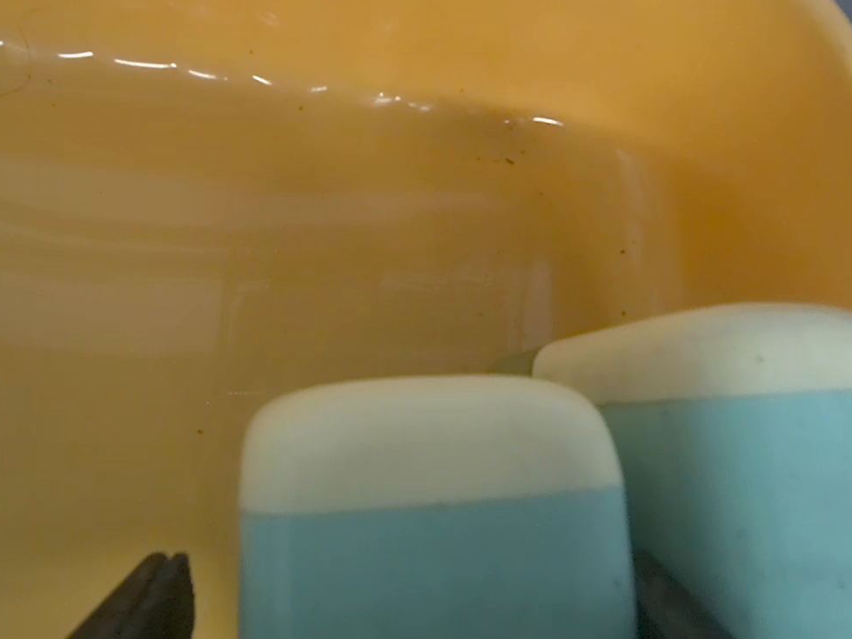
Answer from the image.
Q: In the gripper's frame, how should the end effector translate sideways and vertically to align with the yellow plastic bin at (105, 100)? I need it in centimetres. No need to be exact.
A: left: 8 centimetres; up: 5 centimetres
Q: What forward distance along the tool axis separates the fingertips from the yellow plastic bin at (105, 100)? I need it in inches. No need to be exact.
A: approx. 4 inches
